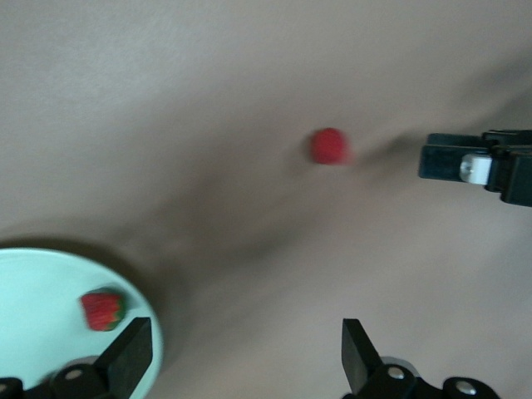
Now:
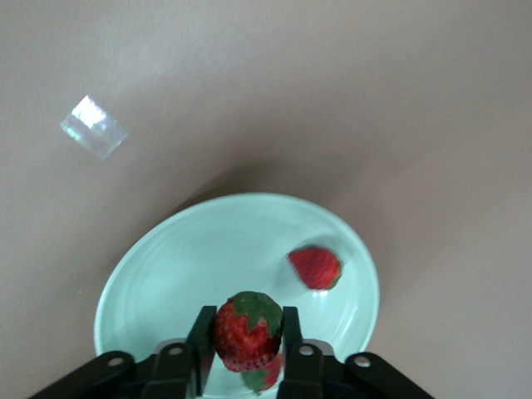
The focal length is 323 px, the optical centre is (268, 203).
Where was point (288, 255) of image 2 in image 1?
[82, 296]
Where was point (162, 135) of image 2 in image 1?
out of view
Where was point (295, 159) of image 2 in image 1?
[88, 217]
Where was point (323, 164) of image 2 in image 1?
[116, 223]
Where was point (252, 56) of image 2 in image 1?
[41, 132]
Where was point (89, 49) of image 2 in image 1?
out of view
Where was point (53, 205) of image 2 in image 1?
out of view
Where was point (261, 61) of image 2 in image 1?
[50, 137]
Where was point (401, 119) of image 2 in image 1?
[188, 191]
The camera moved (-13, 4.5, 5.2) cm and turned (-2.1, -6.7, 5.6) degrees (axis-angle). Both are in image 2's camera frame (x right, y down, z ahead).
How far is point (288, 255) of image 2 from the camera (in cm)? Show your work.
Match in image 1: (82, 296)
Lens distortion: small
Without the rotation = (82, 296) rotated by (2.1, 6.7, -5.6) degrees = (139, 293)
Parallax in x = 139 - 288 = -149 px
Pixels from centre = 139 - 268 = -129 px
Depth = (focal length * move right - pixels from centre * move ahead) / parallax = (323 * (-13) - (-129) * 5.2) / (-149) = (-4199 - (-670.8)) / (-149) = -3528.2 / (-149) = 23.7 cm
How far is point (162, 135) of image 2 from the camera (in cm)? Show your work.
Match in image 1: out of view, so can't triangulate
Estimated depth: about 19.8 cm
